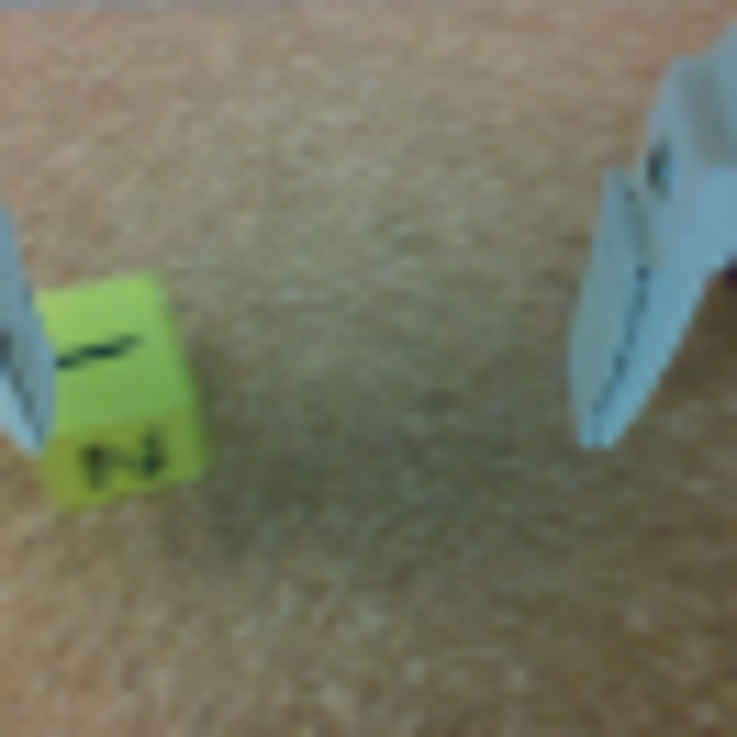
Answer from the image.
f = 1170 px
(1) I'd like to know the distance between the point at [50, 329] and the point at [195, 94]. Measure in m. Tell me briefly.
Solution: Straight-line distance, the point at [50, 329] to the point at [195, 94]: 0.106 metres.
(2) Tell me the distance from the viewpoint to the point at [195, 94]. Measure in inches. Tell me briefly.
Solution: From the lens, the point at [195, 94] is about 12.6 inches away.
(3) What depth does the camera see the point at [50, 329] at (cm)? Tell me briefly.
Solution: The z-distance from the camera to the point at [50, 329] is 24.0 centimetres.
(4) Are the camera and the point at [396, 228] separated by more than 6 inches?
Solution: Yes
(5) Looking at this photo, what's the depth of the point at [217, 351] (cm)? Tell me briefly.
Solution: From where the picture was taken, the point at [217, 351] is about 27.9 centimetres away.
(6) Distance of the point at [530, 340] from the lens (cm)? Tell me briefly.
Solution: The depth of the point at [530, 340] is 28.3 centimetres.
